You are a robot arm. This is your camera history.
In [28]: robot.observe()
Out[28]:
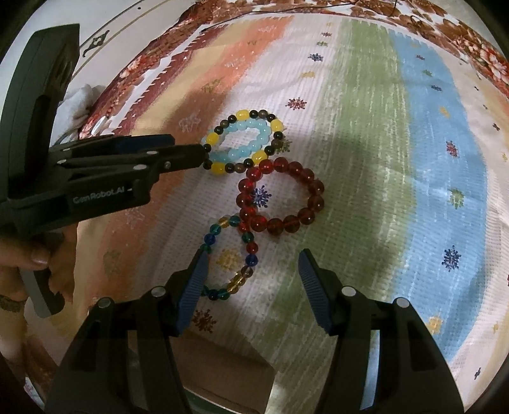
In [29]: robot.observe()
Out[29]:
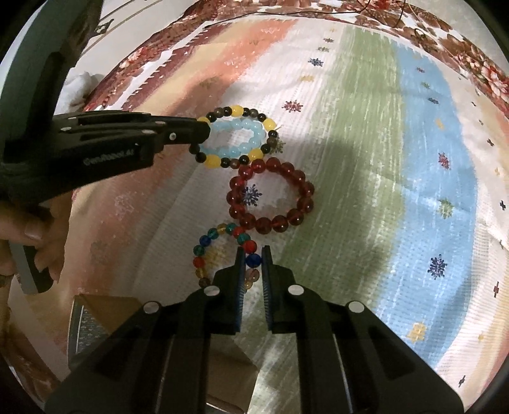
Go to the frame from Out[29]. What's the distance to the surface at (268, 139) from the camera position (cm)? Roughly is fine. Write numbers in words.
nineteen centimetres

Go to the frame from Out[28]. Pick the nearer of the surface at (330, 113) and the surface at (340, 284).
the surface at (340, 284)

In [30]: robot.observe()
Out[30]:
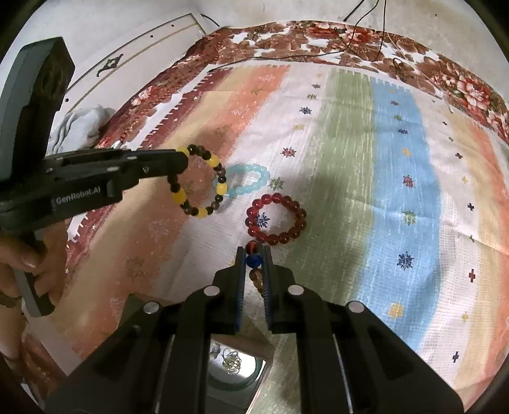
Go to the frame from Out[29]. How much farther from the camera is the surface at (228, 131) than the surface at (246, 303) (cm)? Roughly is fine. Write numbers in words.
six centimetres

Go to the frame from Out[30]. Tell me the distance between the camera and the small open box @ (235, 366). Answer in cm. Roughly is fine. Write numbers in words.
sixteen centimetres

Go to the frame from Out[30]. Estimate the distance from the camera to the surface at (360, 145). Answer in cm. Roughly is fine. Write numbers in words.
twenty-seven centimetres

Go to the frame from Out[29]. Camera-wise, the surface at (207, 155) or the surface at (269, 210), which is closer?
the surface at (269, 210)

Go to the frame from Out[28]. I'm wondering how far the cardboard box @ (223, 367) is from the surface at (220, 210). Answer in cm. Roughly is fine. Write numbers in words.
fourteen centimetres

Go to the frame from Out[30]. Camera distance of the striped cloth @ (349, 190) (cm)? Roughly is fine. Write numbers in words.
twenty-four centimetres

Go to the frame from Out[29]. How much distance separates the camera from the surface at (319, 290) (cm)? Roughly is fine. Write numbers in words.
thirteen centimetres

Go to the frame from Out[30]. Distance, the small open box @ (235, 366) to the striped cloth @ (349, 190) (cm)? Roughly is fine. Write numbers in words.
twenty-five centimetres

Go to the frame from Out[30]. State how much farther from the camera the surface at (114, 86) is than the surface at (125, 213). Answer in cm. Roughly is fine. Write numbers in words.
twenty-five centimetres

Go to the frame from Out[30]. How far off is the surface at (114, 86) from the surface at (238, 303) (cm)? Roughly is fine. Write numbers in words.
ninety-one centimetres

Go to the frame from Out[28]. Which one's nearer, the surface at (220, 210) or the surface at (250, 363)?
the surface at (250, 363)

